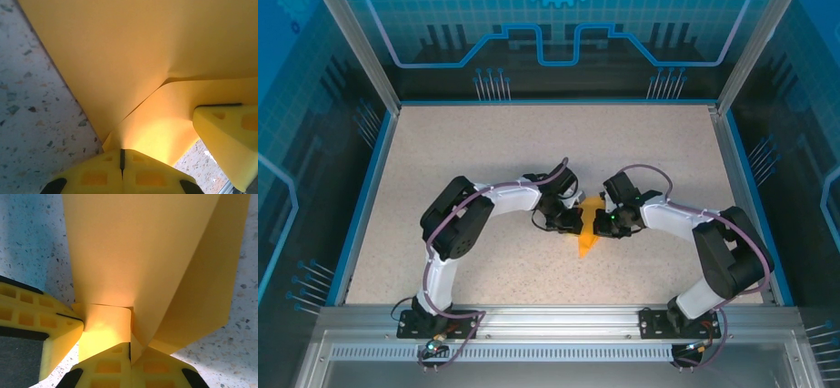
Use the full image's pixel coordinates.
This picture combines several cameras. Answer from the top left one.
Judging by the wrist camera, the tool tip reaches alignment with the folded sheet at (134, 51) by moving up.
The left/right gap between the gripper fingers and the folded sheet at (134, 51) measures 4 mm to the right.
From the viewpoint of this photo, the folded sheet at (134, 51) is 72 mm away.
